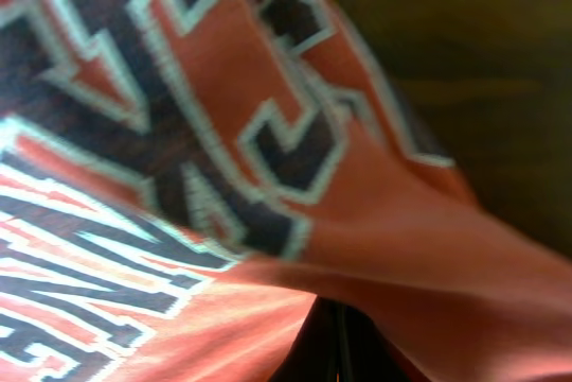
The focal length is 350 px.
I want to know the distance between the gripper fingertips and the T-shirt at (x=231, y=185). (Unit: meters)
0.045 m

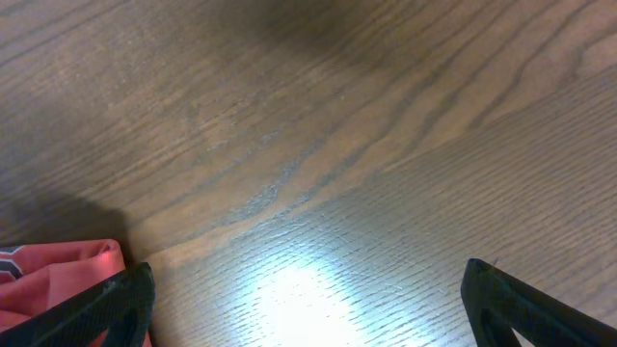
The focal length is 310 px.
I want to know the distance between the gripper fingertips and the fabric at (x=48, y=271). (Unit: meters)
0.235 m

